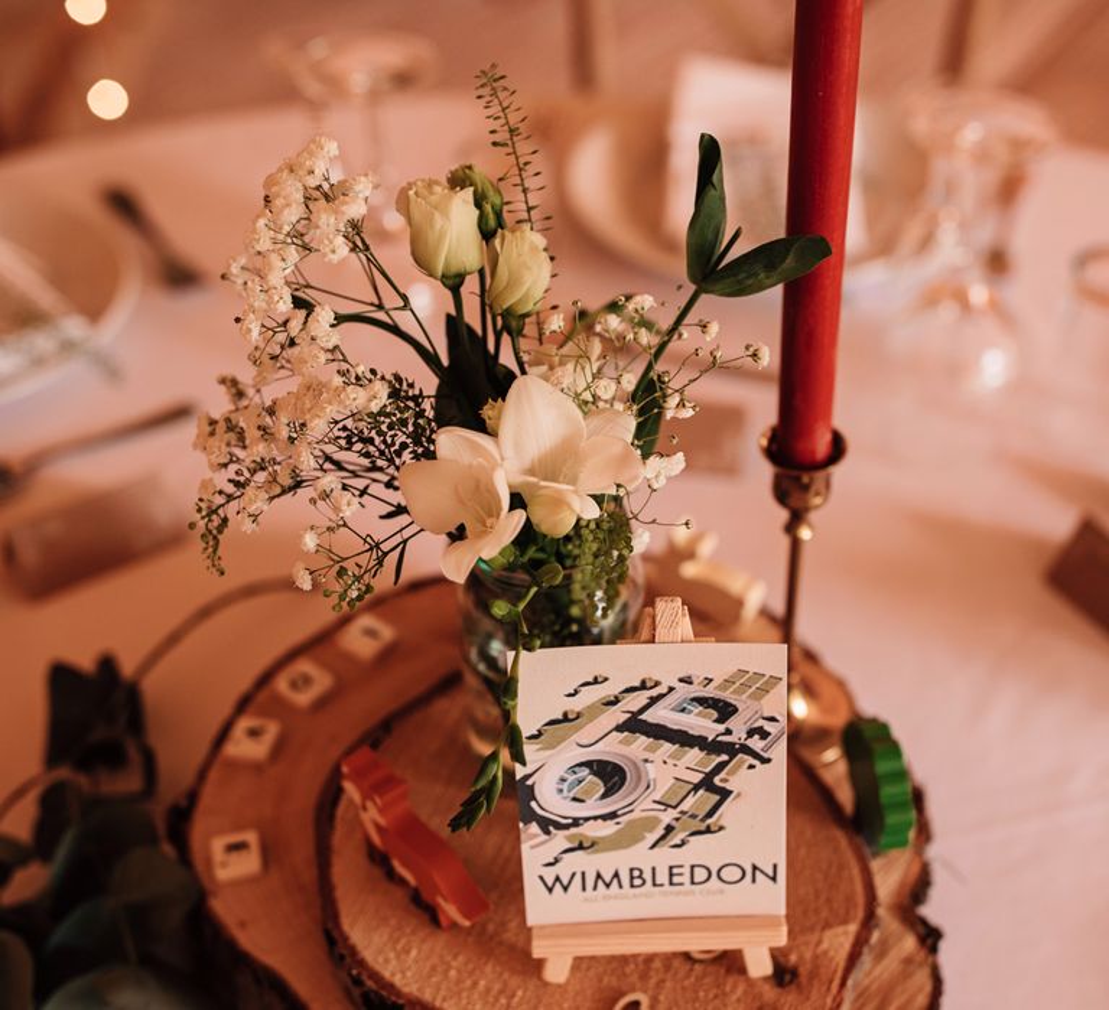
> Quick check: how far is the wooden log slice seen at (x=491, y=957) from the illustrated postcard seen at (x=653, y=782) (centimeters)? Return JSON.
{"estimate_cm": 10.7}
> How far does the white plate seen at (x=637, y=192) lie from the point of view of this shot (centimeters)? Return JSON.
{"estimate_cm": 114.0}
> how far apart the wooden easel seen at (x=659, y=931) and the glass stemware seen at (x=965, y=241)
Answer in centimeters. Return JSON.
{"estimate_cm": 50.9}
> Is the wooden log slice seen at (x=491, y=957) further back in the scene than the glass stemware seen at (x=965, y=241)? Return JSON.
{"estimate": false}
